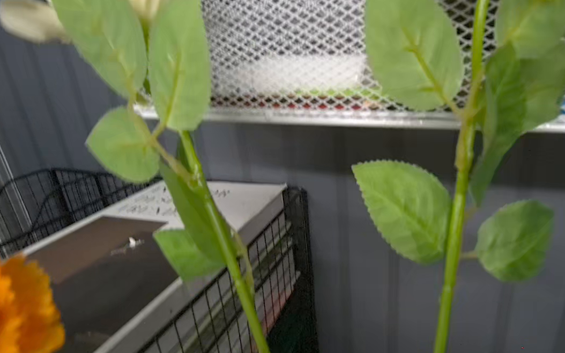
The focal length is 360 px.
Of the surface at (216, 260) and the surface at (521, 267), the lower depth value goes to the surface at (521, 267).
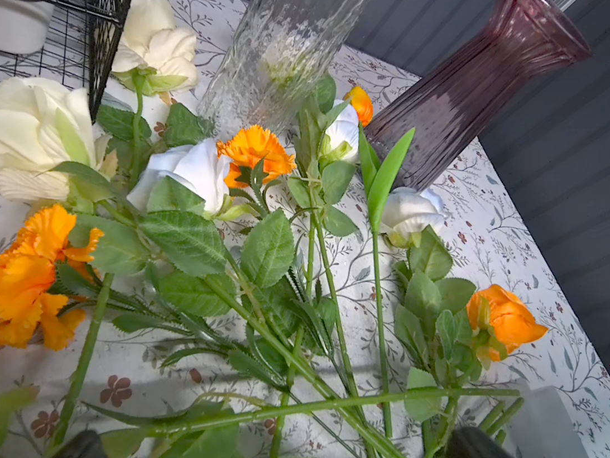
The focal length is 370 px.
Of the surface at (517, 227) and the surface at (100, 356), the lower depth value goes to the surface at (100, 356).
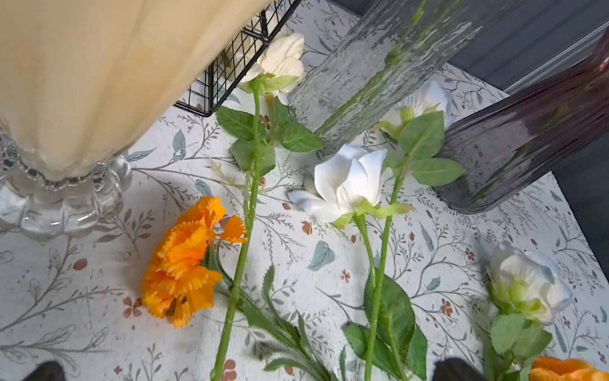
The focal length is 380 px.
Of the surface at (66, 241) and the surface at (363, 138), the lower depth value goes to the surface at (66, 241).
